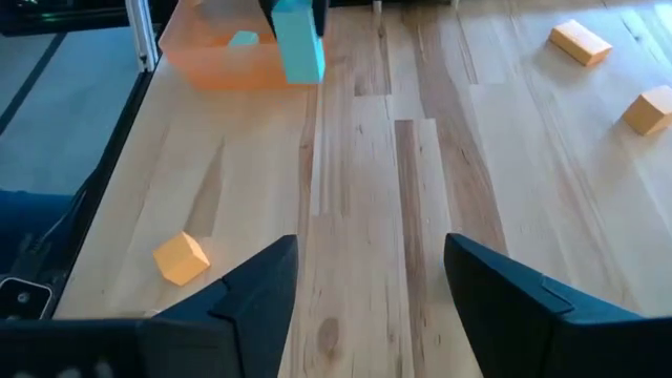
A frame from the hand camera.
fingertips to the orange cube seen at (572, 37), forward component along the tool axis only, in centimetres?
About 33.6 cm
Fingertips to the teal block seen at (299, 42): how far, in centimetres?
About 22.2 cm
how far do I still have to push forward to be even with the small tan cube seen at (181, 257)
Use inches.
About 6.0 in
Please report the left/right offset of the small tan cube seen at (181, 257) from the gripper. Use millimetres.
148 mm left
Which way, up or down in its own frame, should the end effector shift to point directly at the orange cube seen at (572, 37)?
Up
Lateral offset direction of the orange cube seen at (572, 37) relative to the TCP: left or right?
Right
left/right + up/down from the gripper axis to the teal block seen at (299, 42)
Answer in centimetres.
4.6 cm left, 7.1 cm up
